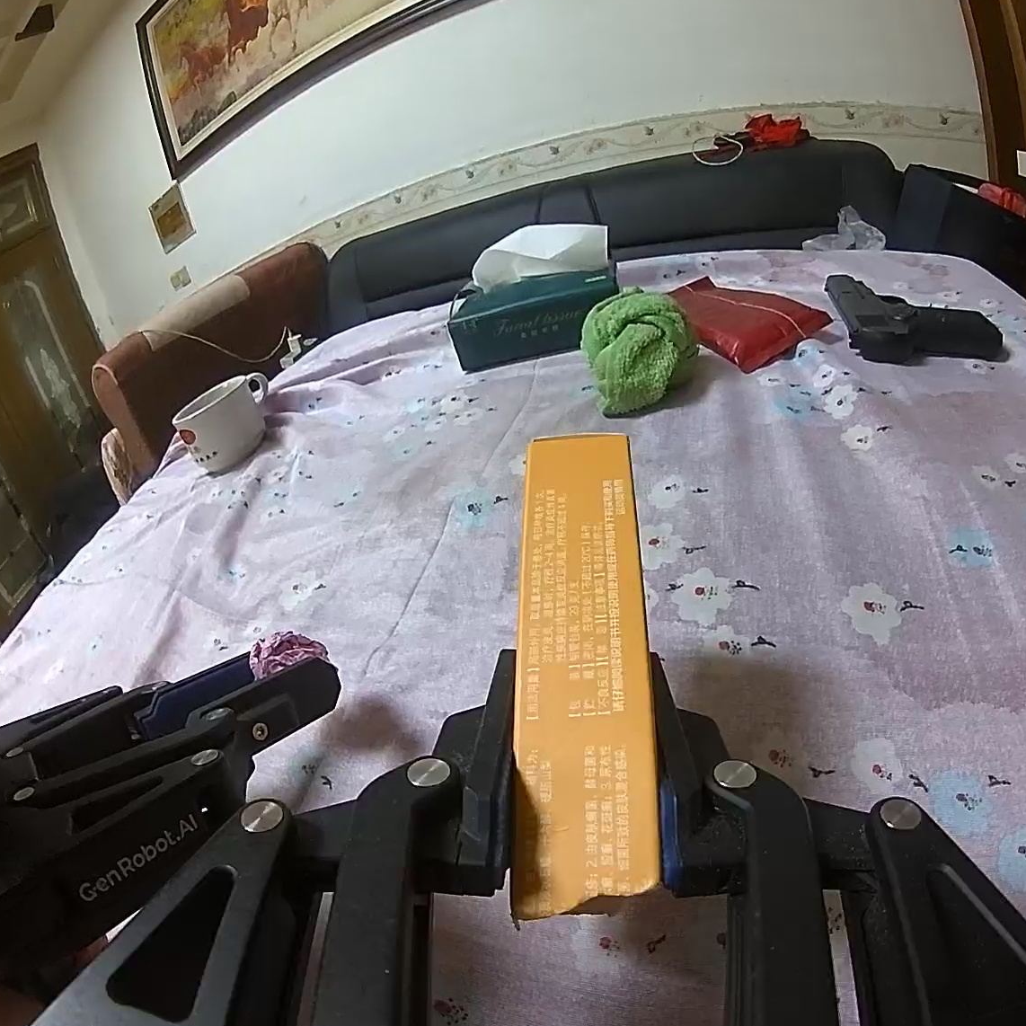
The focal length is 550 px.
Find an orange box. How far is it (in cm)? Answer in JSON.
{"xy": [583, 624], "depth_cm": 10.0}
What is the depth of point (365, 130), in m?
1.454
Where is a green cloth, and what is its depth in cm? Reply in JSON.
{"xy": [639, 349], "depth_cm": 30.5}
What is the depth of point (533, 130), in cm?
137.0
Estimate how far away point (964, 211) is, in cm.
77.3
